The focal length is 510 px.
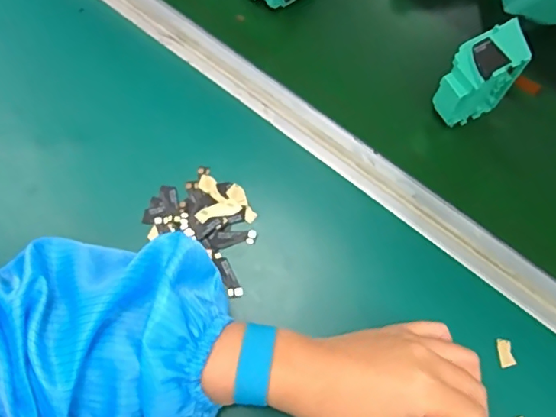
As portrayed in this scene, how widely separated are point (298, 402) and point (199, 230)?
0.165m

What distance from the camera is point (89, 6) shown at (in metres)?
0.503

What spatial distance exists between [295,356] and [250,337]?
0.108ft

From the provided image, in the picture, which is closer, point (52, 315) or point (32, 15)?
point (52, 315)

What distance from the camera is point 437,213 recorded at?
0.425 m

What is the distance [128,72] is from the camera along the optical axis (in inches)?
18.89

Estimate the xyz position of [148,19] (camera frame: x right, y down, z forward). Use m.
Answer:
(-0.126, -0.184, 0.497)

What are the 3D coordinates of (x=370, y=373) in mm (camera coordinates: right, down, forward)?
(55, 97, 296)

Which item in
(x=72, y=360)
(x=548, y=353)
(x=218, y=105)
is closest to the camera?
(x=72, y=360)

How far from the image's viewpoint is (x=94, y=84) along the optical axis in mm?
477

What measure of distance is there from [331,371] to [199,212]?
17.8 cm

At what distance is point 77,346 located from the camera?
0.975 feet

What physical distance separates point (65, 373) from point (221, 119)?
0.251 m

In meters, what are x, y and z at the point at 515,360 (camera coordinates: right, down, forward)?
(0.181, 0.116, 0.383)

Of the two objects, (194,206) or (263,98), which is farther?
(263,98)

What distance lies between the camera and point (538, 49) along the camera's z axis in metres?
0.510

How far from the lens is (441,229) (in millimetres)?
419

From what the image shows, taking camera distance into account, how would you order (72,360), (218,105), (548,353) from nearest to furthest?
(72,360)
(548,353)
(218,105)

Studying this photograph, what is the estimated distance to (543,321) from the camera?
39.8 cm

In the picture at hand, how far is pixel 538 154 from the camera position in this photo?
0.454m

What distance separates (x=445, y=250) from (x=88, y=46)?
14.95 inches

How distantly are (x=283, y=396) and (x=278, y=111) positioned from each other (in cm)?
25.5

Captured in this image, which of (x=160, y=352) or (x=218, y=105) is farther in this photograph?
(x=218, y=105)
